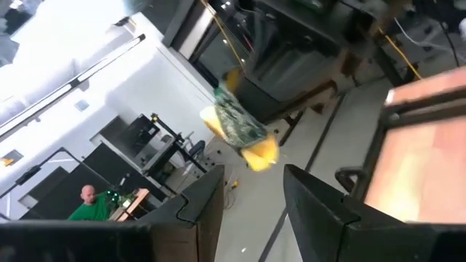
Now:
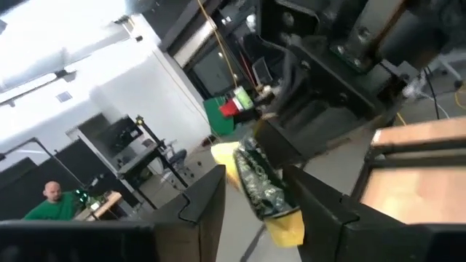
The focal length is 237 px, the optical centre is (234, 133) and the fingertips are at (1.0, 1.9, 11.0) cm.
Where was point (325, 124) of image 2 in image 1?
[298, 69]
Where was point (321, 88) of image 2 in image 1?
[291, 37]
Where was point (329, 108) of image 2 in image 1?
[302, 55]
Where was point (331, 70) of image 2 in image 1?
[293, 16]
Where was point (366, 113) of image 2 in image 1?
[334, 52]
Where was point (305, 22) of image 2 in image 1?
out of view
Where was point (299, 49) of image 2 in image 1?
[264, 4]
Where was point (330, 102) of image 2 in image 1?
[300, 49]
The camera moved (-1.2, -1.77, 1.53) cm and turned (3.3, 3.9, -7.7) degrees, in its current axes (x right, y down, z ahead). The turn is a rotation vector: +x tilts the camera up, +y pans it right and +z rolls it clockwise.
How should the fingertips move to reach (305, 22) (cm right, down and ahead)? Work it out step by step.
Match in image 1: out of view, so can't triangulate
Estimated depth ≈ 16.1 cm
Right of the camera = (x − centre x) × depth ÷ focal length = (305 − 234) × 16.1 ÷ 237 = 4.8 cm
Down from the camera = (y − centre y) × depth ÷ focal length = (22 − 133) × 16.1 ÷ 237 = -7.5 cm
From the fingertips = (right, down, depth) − fingertips = (4.8, -7.5, 16.1) − (1.0, 1.9, 11.0) = (3.8, -9.4, 5.1) cm
Between the fingers? no
